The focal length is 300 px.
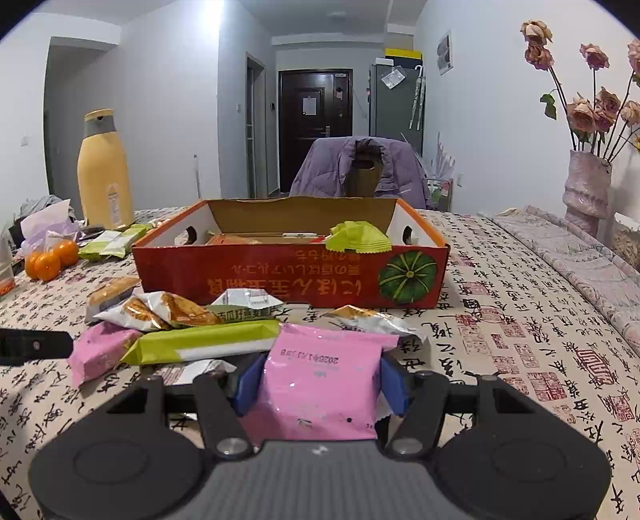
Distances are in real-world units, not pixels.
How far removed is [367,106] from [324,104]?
2.261 feet

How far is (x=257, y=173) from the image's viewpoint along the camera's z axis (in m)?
3.755

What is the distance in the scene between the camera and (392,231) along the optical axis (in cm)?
46.5

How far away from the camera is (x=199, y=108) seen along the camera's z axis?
2.297m

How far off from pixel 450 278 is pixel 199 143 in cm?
286.4

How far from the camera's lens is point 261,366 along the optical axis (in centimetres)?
12.9

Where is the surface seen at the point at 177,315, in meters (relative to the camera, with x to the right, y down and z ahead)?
(-0.122, 0.022, 0.232)

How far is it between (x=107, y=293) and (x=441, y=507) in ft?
0.991

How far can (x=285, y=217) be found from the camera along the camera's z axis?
1.580ft

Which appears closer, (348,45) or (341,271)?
(341,271)

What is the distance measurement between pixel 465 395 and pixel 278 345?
0.091 metres

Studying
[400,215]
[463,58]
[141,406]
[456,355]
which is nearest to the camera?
[141,406]

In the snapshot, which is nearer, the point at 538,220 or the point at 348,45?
the point at 538,220

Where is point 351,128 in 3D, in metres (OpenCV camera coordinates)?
(0.484, -2.550, 4.222)

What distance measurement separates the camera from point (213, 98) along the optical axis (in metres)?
2.250

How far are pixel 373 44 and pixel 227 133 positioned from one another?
2903mm

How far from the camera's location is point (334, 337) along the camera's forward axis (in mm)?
149

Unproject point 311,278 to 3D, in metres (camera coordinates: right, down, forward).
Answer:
(-0.009, -0.010, 0.282)

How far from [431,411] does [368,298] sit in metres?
0.226

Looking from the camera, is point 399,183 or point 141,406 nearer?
point 141,406

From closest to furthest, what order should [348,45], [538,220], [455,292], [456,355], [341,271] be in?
[456,355] < [341,271] < [455,292] < [538,220] < [348,45]

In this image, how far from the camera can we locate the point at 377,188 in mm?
1186

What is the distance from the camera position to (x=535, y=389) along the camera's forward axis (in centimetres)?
18.8
